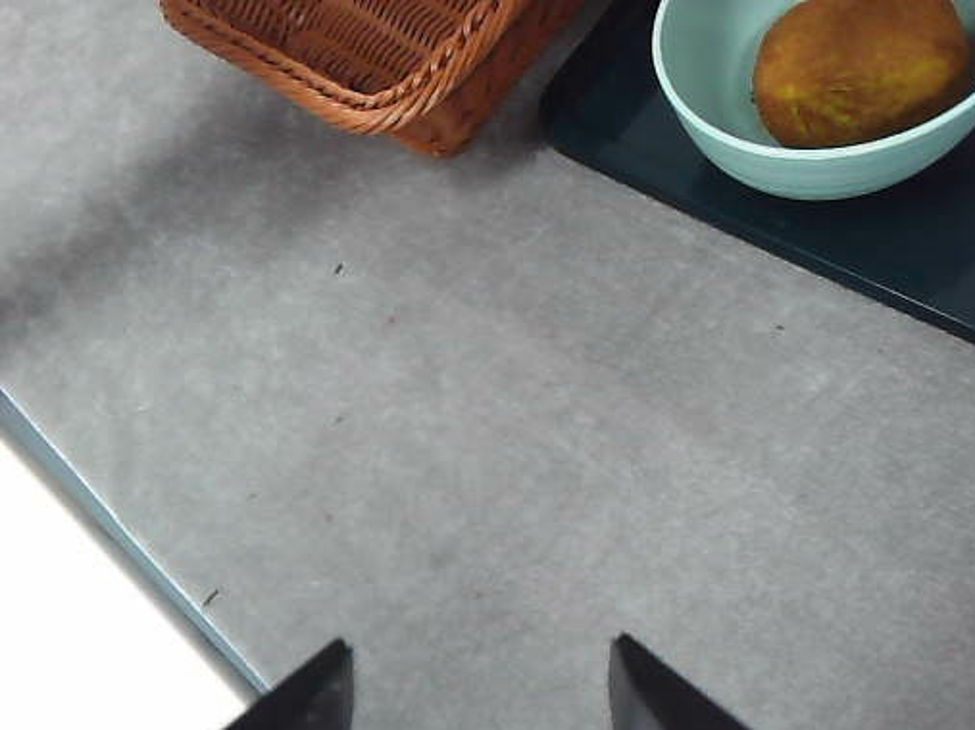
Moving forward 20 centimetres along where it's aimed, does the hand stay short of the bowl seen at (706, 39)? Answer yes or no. yes
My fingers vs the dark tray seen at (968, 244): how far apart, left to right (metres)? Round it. right 0.17 metres
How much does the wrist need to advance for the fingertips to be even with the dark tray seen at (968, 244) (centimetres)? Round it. 20 centimetres
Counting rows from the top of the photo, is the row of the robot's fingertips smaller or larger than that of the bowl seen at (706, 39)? larger
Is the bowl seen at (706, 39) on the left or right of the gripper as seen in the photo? right
